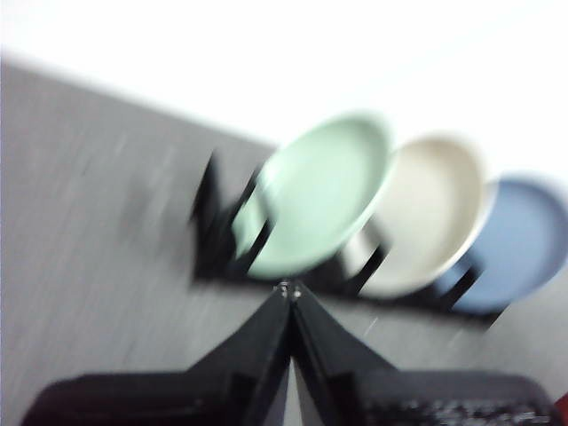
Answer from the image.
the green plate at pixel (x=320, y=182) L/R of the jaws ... Right
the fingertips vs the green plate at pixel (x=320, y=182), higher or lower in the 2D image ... Lower
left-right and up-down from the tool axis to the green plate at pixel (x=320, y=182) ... 3.4 cm right and 5.4 cm down
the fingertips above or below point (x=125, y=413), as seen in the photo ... Above
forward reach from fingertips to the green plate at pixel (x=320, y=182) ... 32.2 cm
